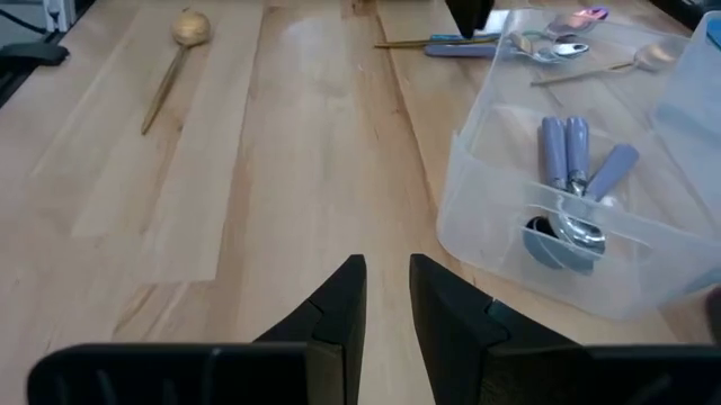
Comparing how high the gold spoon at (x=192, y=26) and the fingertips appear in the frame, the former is higher.
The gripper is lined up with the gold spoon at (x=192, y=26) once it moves 179 mm to the left and 95 mm up.
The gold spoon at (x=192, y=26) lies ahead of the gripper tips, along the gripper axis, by 310 mm.
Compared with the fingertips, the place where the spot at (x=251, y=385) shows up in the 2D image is lower.
